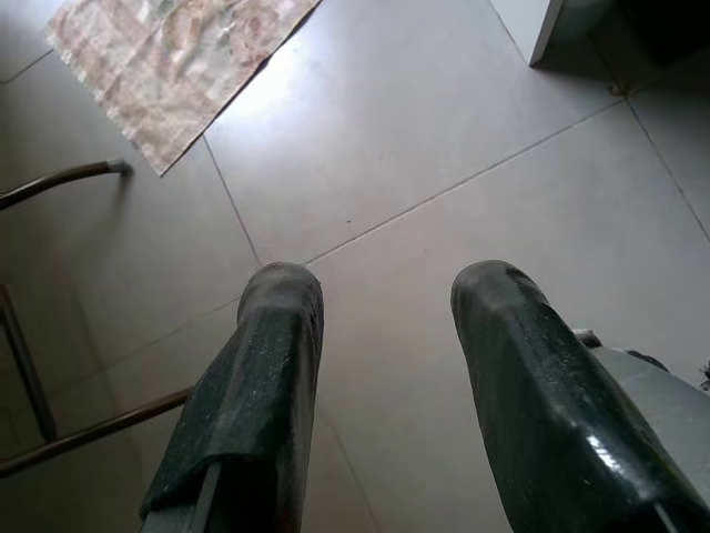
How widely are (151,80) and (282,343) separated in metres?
0.849

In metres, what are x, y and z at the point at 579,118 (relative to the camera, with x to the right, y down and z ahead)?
(0.303, -0.205, 0.618)

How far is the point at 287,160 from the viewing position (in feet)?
2.330

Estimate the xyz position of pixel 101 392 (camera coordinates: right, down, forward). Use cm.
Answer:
(-48.0, 23.3, 82.4)

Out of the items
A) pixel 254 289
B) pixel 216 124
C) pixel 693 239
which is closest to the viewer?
pixel 254 289

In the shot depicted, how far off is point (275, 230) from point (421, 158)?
252mm

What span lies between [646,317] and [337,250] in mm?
436

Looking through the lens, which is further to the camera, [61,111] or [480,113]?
[61,111]

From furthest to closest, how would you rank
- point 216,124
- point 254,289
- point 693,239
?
point 216,124 → point 693,239 → point 254,289

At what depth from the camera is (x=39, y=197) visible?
83.6 cm

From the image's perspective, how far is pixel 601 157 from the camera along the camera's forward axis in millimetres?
611

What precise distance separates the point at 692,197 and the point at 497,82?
0.986 feet

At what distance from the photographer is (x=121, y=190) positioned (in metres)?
0.791

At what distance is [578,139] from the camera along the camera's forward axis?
618 mm

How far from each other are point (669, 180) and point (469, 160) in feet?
0.858

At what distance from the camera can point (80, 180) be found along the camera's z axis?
0.812 meters

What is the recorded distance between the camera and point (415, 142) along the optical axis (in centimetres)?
66.6

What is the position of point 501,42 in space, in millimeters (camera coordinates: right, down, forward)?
(202, -320, 640)

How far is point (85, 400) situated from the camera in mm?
829

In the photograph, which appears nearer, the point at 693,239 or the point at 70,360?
the point at 693,239

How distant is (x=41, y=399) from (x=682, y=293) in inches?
37.11

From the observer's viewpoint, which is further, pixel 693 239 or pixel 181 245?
pixel 181 245

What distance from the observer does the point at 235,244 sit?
0.735 m
